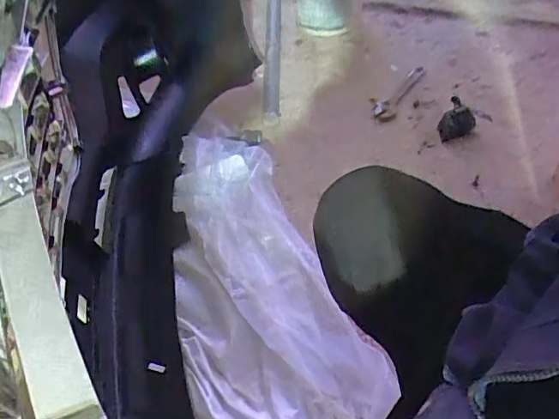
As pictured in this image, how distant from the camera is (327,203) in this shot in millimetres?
589

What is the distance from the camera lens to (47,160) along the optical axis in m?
0.829

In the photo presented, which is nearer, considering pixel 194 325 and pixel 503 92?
pixel 194 325

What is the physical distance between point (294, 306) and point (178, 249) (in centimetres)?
29.6

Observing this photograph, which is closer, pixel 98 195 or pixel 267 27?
pixel 98 195

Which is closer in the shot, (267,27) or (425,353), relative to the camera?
(425,353)

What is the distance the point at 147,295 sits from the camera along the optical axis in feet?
3.314

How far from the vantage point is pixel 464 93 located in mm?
1337

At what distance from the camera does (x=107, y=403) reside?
86.9 cm

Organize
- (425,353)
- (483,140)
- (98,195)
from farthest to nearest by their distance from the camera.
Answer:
(483,140), (98,195), (425,353)

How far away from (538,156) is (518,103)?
205mm

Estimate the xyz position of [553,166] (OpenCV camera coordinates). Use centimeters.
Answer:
(63.8, -10.1, 117.4)

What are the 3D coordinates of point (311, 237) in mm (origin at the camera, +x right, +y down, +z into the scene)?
(66, 57, 1035)

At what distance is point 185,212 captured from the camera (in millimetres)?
1142

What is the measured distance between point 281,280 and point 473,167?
21.04 inches

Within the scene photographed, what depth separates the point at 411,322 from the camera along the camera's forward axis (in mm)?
545

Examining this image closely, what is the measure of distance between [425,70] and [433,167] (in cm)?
38.9

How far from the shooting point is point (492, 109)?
132.5 centimetres

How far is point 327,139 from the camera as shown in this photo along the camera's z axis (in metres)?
1.279

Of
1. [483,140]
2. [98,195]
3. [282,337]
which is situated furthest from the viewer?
[483,140]

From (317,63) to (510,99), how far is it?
0.547 meters

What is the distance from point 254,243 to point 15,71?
20.80 inches

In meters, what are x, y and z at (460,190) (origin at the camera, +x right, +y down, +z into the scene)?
(0.413, -0.044, 1.148)
